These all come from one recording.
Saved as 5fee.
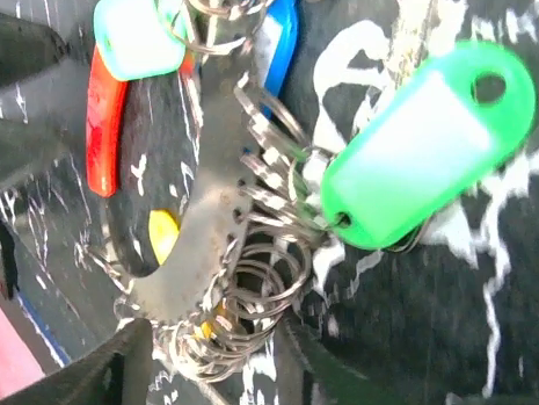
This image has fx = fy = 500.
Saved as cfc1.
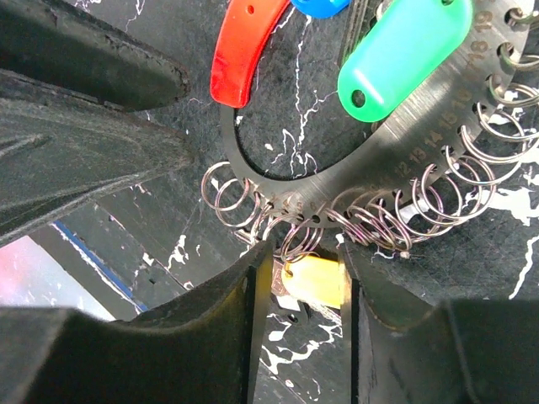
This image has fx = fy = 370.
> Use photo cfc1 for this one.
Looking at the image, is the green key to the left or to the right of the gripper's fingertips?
right
